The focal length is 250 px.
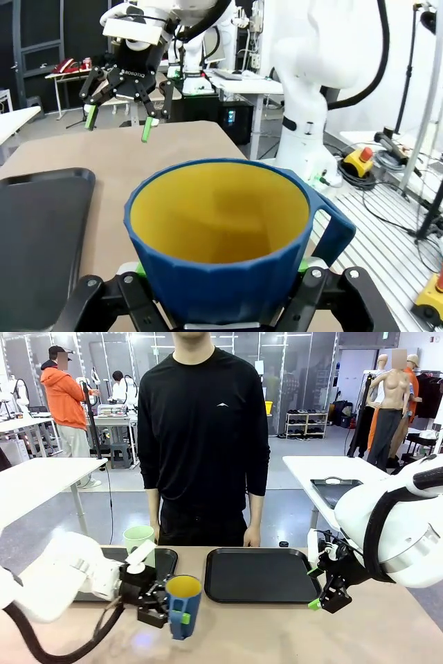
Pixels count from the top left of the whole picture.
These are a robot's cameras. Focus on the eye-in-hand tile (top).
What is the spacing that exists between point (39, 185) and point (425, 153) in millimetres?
1372

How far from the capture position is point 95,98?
34.5 cm

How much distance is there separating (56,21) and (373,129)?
5.104 m

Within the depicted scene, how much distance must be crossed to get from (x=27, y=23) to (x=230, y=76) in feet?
13.419

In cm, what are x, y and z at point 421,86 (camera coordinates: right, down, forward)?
(175.3, -73.8, 159.0)

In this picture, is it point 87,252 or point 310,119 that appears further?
point 310,119

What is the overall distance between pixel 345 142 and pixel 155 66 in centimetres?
83.1

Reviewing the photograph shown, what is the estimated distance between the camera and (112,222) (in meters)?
0.334

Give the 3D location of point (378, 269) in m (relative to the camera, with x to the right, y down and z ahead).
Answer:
(0.329, 0.208, 0.421)

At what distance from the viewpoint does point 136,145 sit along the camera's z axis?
1.865 ft

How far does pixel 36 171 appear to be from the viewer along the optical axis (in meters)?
0.442

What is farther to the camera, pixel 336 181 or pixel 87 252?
pixel 336 181

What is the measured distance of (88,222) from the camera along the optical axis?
0.330 m

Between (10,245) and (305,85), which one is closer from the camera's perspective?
(10,245)

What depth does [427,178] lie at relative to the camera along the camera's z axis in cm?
65.8

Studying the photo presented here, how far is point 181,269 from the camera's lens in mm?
67

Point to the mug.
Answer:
(222, 234)

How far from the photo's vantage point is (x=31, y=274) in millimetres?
229
